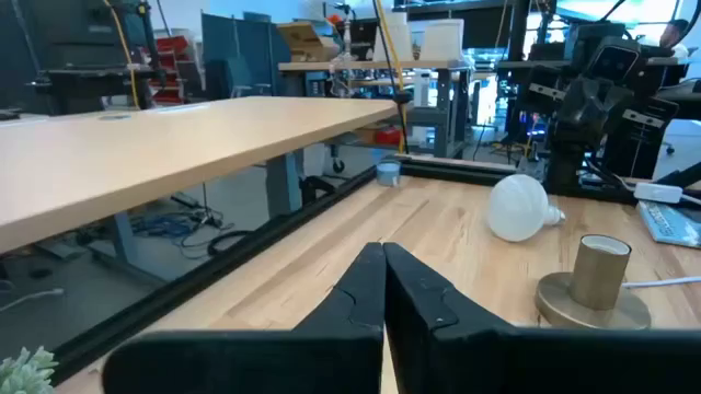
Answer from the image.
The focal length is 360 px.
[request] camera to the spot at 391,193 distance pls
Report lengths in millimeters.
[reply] About 689 mm
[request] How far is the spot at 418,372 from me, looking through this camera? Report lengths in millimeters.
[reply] About 69 mm
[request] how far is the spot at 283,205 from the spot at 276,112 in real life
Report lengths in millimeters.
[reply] About 345 mm
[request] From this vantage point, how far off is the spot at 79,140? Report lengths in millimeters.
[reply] About 698 mm
